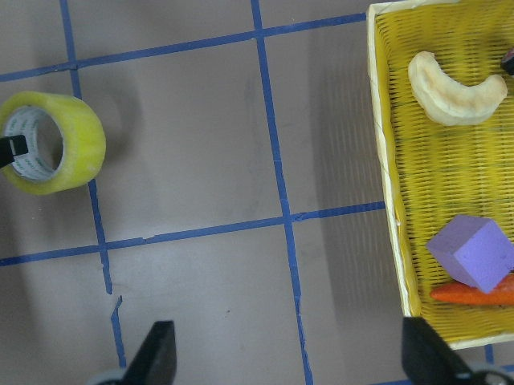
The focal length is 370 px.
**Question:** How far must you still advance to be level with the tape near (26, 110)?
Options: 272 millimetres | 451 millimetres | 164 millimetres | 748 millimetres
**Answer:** 272 millimetres

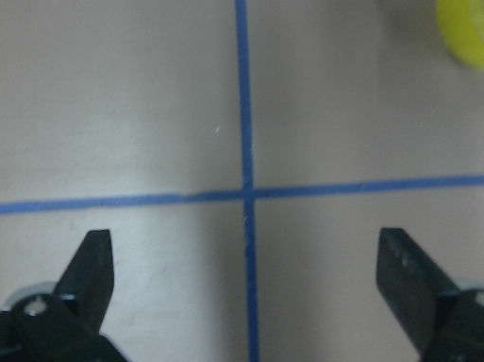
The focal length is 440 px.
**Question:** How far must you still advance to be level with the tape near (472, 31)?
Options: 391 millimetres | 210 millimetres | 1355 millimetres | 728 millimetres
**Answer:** 210 millimetres

